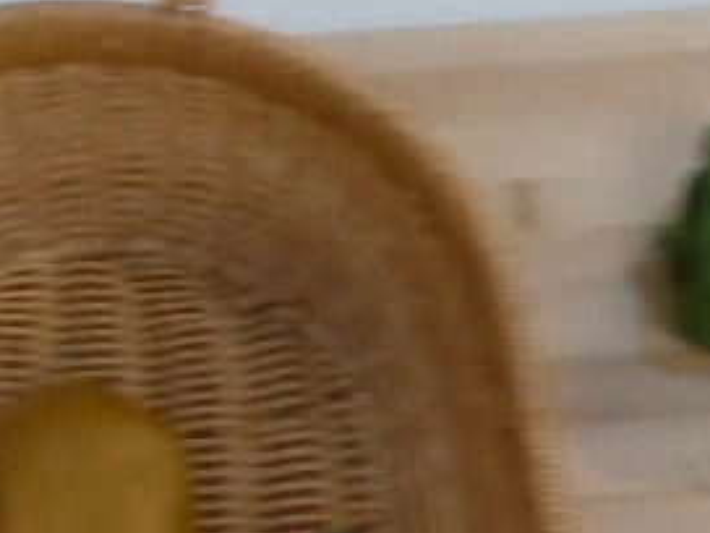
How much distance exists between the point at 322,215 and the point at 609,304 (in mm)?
100

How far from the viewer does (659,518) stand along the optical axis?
0.480m

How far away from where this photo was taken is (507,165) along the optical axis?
549mm

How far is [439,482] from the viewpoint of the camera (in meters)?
0.469

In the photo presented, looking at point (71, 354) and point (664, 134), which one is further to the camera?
point (664, 134)

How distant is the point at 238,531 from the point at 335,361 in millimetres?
63

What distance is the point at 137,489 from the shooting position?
0.427 m

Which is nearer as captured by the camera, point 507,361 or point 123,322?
point 507,361

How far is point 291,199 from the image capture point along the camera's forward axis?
0.510 meters

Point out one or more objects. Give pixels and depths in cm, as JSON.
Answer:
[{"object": "basket", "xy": [481, 330], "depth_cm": 44.4}]

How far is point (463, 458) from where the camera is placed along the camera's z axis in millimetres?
460

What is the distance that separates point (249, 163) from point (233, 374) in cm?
6.9

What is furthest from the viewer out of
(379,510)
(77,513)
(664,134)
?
(664,134)

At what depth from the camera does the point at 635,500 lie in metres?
0.484

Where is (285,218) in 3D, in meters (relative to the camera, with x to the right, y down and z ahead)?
(-0.022, -0.016, 0.512)

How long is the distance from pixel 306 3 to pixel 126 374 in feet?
0.588

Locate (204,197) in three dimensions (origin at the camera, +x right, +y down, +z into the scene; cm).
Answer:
(-4.9, -2.3, 51.9)

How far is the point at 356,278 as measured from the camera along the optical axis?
1.649ft
